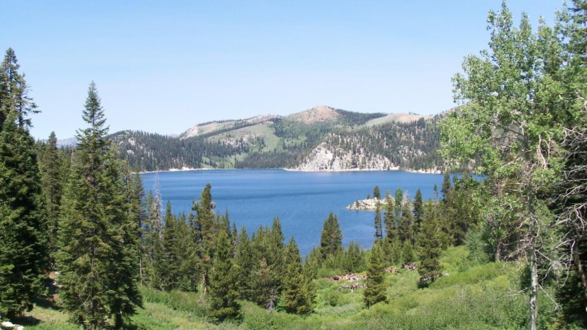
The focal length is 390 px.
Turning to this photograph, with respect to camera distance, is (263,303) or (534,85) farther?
(263,303)

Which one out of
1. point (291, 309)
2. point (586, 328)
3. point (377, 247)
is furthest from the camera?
point (377, 247)

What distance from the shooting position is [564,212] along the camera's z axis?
1420 cm

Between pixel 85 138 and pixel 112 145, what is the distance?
262 cm

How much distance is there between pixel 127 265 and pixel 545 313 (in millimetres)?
26908

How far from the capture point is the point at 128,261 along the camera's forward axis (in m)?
29.4

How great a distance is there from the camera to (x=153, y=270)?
5772 centimetres

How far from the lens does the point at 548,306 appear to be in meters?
19.9

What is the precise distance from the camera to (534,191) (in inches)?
589

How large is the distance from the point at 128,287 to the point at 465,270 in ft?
133

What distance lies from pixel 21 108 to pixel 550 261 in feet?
145

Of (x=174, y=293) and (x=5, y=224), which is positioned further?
(x=174, y=293)

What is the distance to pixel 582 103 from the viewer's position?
1333 cm

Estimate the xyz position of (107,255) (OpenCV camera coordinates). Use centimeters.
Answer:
(-1234, 598, 2580)

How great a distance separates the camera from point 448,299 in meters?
30.1

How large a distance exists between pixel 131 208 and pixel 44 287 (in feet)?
57.9

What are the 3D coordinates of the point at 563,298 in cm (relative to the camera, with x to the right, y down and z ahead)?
(1170, 577, 1683)

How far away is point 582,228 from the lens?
14000mm

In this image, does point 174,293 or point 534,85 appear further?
point 174,293

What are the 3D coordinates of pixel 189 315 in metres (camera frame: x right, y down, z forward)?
(-11.06, 15.95, 41.19)

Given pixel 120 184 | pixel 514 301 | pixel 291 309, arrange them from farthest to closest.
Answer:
pixel 291 309, pixel 120 184, pixel 514 301

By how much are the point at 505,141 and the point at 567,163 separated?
2376 millimetres

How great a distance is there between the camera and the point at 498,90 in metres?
15.9
